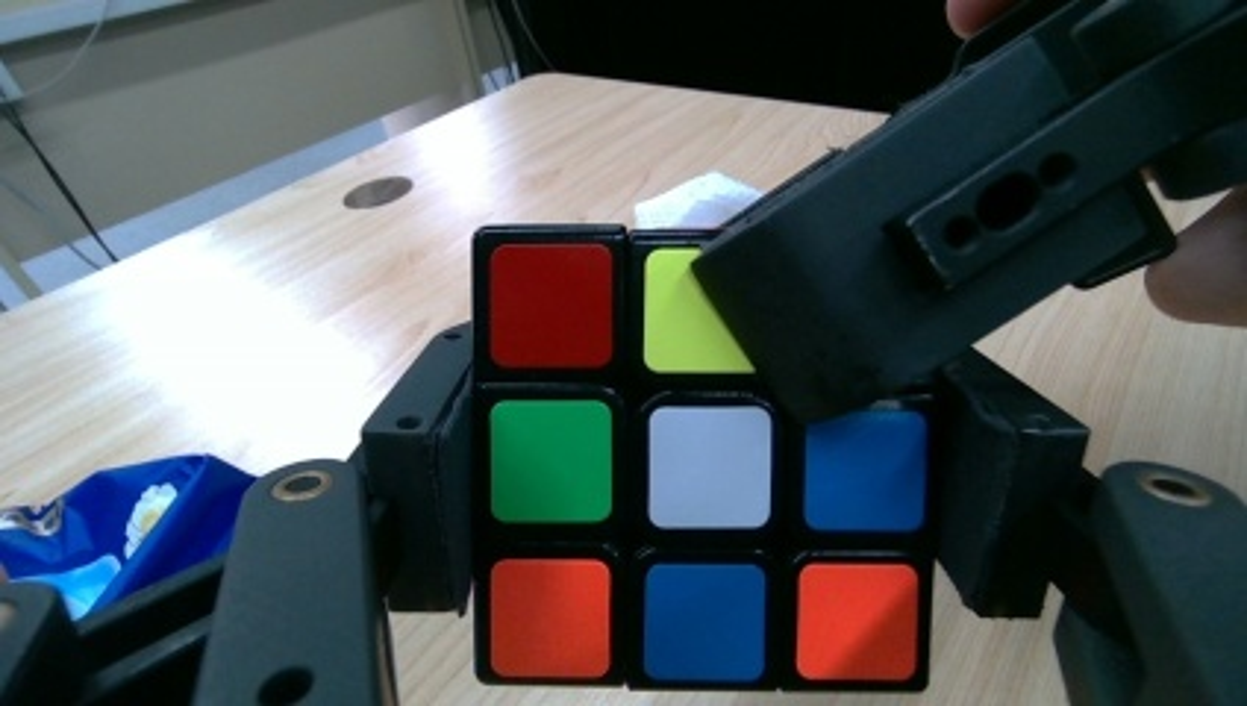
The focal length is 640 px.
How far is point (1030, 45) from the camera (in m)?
0.06
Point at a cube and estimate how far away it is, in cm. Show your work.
Pixel: (707, 472)
Opposite edges: (474, 457), (924, 457)
Apparent span = 924 − 474 = 450 px
True span ≈ 5.6 cm
Depth = focal length × true span / apparent span = 640 × 5.6 / 450 = 8.0 cm
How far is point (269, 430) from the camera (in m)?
0.27
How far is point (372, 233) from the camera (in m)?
0.40
